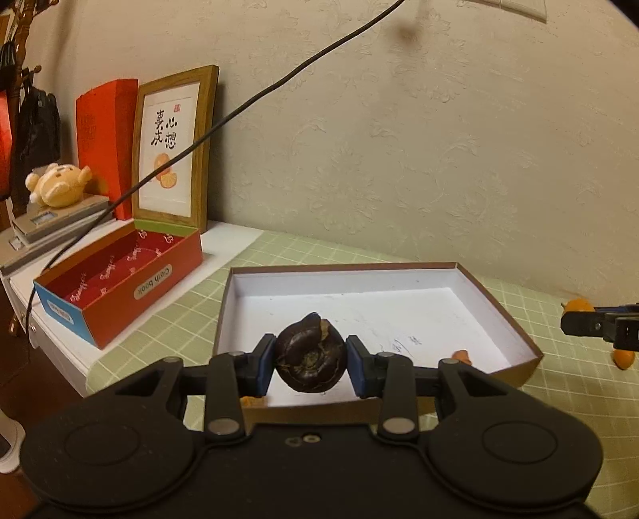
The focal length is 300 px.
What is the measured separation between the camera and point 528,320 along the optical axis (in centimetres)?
35.0

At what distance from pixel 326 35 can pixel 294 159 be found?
24.2cm

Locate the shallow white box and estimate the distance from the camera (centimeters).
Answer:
[499,315], 30.8 centimeters

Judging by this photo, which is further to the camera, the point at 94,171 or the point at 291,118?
the point at 94,171

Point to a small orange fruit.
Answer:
(462,356)

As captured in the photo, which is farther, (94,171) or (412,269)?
(94,171)

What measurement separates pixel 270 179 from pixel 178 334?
1.158ft

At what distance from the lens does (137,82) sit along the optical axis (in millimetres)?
521

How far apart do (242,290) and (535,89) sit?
54.6cm

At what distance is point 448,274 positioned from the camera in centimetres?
40.7

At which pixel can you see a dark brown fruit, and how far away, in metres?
[310, 359], 0.129 metres

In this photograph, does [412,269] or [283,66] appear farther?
[283,66]

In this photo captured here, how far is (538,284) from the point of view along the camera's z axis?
0.434 m

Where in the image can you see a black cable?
(261, 94)

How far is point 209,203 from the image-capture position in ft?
2.081

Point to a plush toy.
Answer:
(60, 184)

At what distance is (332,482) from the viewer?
0.046m

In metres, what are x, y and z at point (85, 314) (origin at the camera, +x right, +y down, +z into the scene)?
(-0.243, 0.046, 0.247)

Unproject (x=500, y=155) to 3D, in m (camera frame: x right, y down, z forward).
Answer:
(0.298, -0.186, 0.378)

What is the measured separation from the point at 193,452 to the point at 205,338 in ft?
0.925

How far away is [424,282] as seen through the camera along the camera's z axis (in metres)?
0.408

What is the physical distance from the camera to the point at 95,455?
0.040m
